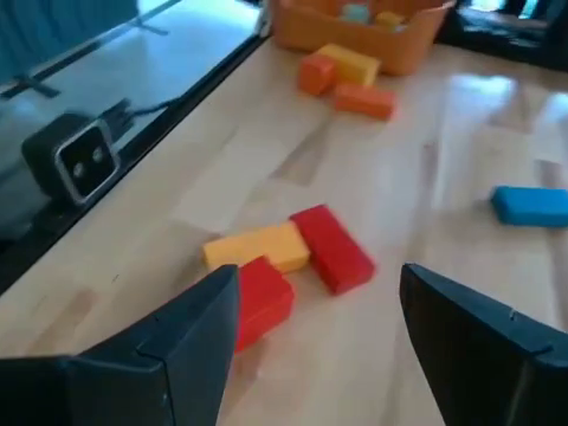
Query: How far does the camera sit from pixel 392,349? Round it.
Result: Relative to the camera, pixel 392,349 sits at a depth of 9in.
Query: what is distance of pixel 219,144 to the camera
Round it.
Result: Seen from the camera, pixel 219,144 lies at a depth of 13in.
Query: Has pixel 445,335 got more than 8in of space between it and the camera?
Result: No
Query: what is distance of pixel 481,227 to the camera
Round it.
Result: From where the picture was taken, pixel 481,227 is about 11in away.
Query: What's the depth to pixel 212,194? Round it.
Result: By my estimate, pixel 212,194 is 11in from the camera.
